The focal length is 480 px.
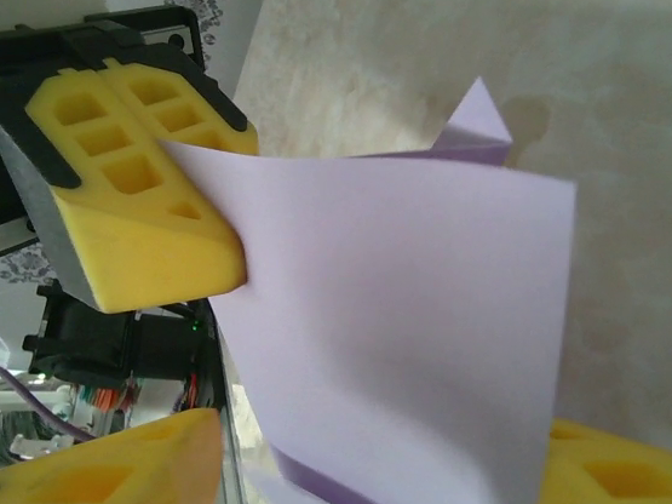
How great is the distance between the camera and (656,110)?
0.383 feet

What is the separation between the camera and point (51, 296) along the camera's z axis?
413 millimetres

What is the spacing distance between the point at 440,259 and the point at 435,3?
0.201 meters

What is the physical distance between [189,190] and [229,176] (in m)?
0.015

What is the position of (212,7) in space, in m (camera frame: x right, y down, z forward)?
(-0.157, -0.311, 0.611)

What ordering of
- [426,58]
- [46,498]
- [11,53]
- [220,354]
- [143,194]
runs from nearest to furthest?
[46,498], [143,194], [11,53], [426,58], [220,354]

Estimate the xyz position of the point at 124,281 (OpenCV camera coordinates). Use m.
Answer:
(-0.047, 0.007, 0.107)

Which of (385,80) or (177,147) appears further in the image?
(385,80)

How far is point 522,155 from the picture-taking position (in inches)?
6.12

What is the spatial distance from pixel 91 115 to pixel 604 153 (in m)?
0.134

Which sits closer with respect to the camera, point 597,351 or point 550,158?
point 597,351

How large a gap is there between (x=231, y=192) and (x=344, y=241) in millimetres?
32

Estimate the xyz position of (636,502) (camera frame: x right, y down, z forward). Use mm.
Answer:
(38, 32, 58)

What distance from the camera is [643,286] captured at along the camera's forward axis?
0.112 meters

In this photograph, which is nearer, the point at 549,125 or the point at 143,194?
the point at 143,194

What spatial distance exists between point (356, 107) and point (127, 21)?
150 mm

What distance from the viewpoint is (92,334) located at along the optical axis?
413mm

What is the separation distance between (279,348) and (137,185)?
0.049 metres

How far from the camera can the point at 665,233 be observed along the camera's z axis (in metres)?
0.109

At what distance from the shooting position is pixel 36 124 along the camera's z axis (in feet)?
0.348

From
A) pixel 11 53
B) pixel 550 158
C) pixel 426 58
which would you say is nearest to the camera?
pixel 11 53

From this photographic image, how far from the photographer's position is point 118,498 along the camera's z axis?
0.062 m

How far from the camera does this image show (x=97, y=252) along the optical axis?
10.2cm
